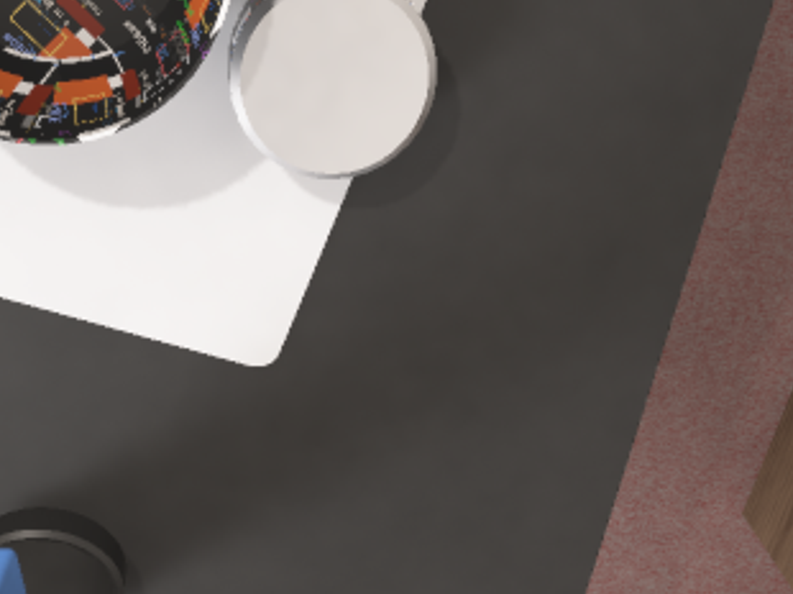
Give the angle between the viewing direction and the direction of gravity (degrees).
30

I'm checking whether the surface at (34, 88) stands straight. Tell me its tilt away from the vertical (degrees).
21

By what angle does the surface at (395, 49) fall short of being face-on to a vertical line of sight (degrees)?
0

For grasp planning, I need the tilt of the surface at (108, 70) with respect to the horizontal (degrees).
63

